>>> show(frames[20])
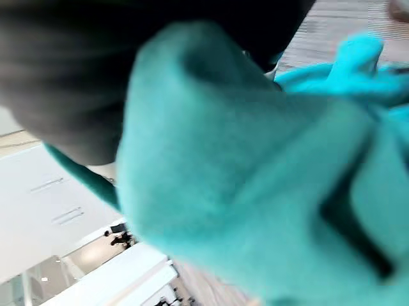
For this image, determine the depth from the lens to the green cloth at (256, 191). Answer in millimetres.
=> 56 millimetres
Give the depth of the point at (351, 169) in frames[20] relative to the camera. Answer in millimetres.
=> 54 millimetres
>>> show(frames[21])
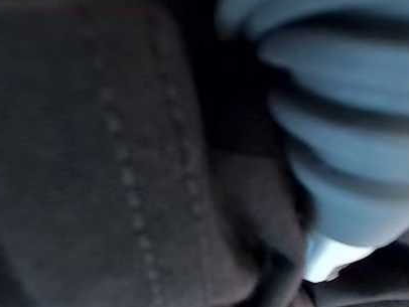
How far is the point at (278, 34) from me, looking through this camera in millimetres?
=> 61 millimetres
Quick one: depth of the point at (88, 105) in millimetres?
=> 52 millimetres
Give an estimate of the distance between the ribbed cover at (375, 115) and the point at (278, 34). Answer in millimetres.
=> 24 millimetres
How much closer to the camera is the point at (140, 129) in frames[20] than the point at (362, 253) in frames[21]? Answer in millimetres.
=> 21 millimetres
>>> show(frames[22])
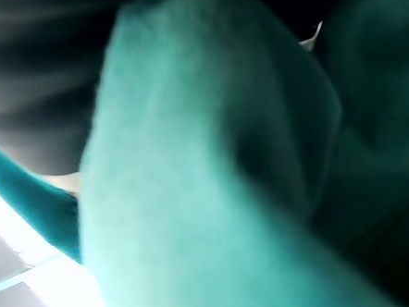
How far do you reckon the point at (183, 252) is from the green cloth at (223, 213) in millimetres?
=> 10 millimetres
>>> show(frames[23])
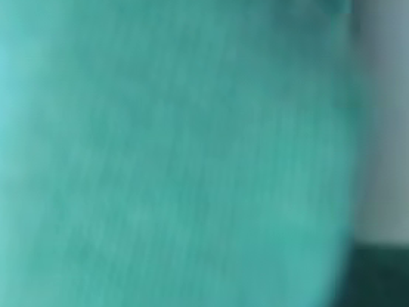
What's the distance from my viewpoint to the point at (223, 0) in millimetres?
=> 51 millimetres
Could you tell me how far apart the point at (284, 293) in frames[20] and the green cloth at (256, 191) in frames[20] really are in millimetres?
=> 33 millimetres
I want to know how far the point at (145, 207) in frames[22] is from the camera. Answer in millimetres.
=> 54 millimetres
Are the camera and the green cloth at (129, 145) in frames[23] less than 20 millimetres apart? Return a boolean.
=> false
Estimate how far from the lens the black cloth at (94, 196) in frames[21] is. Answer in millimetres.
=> 53 millimetres
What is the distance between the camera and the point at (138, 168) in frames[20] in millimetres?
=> 62 millimetres
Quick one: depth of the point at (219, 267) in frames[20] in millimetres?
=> 63 millimetres
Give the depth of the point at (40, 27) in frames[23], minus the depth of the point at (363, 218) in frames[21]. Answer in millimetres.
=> -22 millimetres
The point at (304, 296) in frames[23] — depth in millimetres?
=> 51 millimetres
